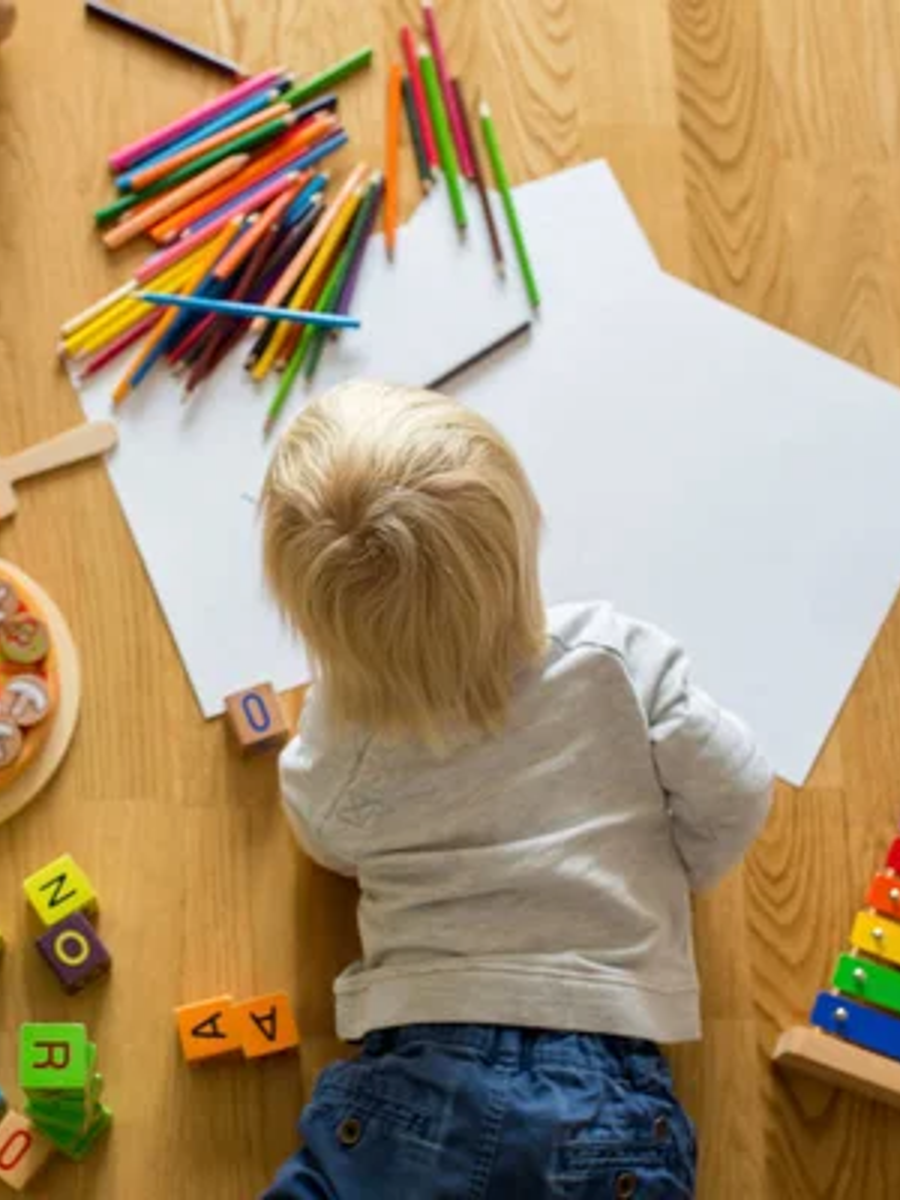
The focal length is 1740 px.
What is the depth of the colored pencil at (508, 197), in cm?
132.8
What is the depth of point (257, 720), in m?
1.179
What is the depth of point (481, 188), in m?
1.334
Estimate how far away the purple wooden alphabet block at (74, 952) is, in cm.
113.1
